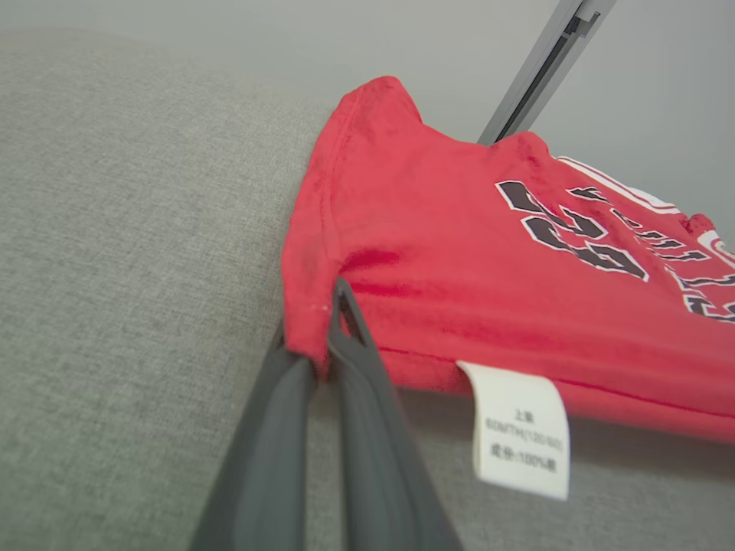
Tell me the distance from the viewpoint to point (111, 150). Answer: Around 18.2 cm
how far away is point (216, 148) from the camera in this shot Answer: Around 21.4 cm
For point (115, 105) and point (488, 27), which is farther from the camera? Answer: Point (488, 27)
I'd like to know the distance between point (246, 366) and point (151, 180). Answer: Around 11.2 cm
